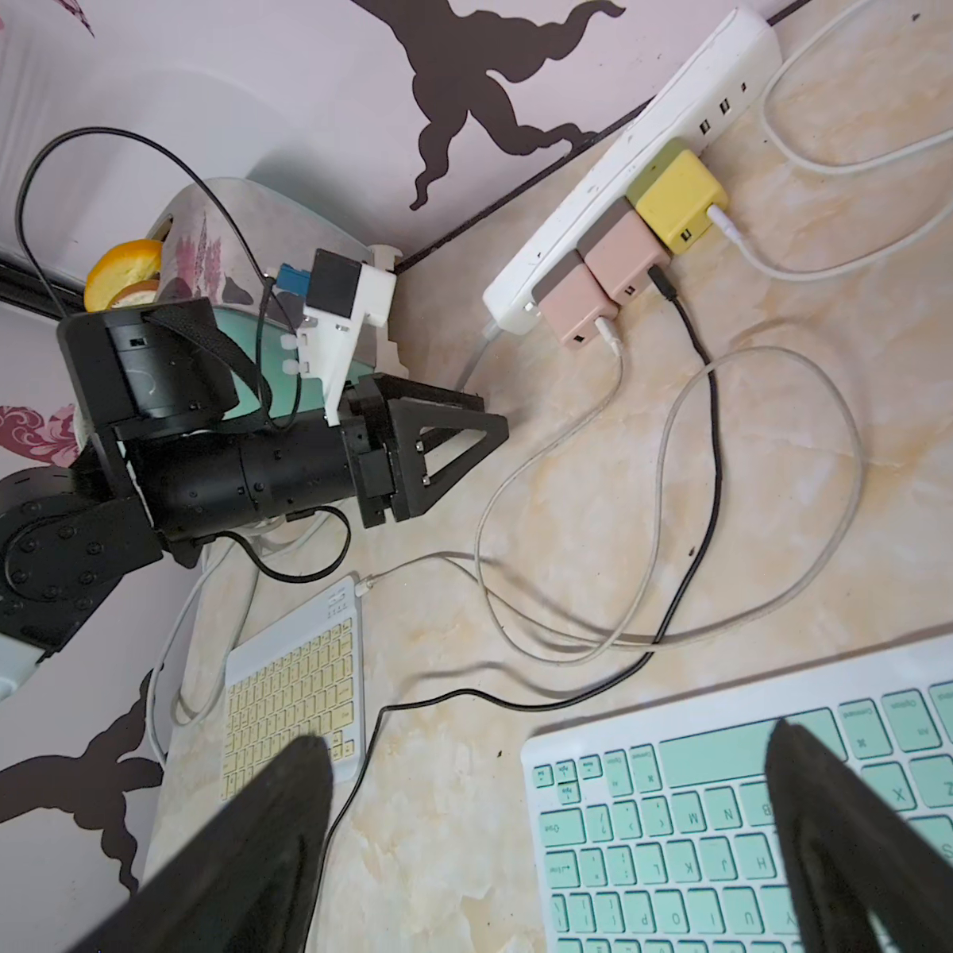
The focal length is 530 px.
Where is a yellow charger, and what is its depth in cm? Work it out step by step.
Pixel: (677, 187)
Edges: (649, 164), (707, 230)
Size in pixels = √((707 - 649)² + (230 - 164)²) = 88 px
Real size ≈ 5.2 cm
Depth = focal length × real size / size in pixels = 530 × 5.2 / 88 = 31.3 cm
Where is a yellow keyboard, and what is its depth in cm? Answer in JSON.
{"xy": [295, 677], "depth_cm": 50.3}
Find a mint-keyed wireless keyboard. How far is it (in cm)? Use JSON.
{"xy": [952, 719], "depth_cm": 20.1}
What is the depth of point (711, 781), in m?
0.25
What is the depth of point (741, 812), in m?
0.24
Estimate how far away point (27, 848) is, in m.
0.60
